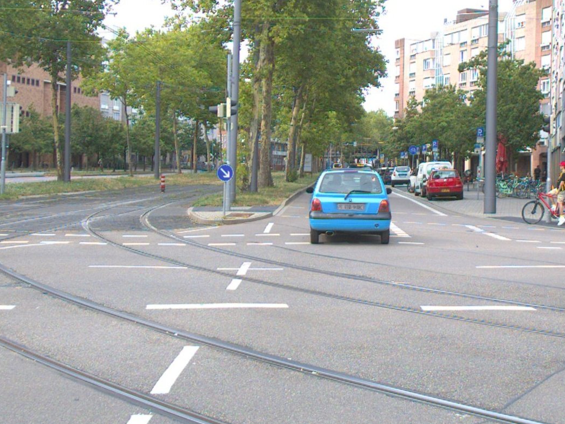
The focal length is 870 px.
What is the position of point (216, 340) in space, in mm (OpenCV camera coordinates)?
(-589, 1112, 8053)

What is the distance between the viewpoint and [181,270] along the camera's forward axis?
518 inches

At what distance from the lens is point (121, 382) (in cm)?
654

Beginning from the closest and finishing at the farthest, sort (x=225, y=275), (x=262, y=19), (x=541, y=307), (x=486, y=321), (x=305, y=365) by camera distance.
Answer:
(x=305, y=365) < (x=486, y=321) < (x=541, y=307) < (x=225, y=275) < (x=262, y=19)

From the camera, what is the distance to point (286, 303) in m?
10.2

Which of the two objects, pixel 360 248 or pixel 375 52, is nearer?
pixel 360 248

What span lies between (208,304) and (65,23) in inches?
1571

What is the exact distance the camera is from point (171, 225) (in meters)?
22.4

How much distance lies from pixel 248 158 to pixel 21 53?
1950 centimetres

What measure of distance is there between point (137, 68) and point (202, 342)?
70.5 meters

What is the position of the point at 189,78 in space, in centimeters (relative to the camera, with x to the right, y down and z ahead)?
(-814, -1121, 7719)

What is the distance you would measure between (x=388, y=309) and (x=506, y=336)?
183 cm

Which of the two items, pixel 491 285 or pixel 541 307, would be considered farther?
pixel 491 285

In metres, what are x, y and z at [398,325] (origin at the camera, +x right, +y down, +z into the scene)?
(1.17, 1.08, 8.79)

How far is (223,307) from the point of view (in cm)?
971

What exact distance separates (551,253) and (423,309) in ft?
22.4

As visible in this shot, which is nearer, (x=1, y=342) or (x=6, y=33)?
(x=1, y=342)

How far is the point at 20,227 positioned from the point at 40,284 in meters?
9.97

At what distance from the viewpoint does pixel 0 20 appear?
1613 inches

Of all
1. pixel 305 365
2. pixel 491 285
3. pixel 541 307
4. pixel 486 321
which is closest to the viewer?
pixel 305 365

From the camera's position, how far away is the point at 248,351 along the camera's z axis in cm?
755

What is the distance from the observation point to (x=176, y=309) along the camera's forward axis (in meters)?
9.63

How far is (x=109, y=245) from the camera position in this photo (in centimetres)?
1715
